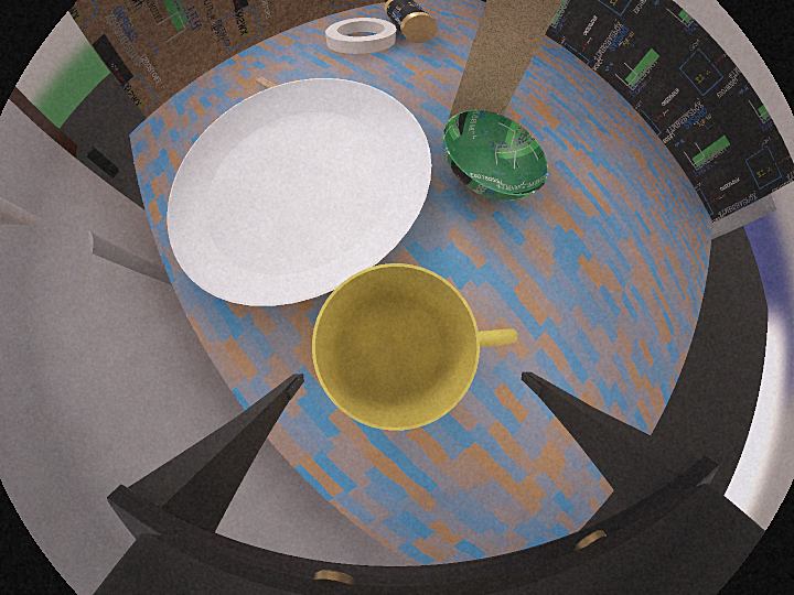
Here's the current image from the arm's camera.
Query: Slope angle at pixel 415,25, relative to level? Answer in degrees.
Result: 90
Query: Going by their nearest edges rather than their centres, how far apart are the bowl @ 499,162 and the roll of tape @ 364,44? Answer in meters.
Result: 0.221
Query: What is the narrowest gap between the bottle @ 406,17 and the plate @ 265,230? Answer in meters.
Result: 0.192
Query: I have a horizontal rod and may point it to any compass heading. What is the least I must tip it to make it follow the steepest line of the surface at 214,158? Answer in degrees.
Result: 33
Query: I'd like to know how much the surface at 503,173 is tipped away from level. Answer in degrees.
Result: 0
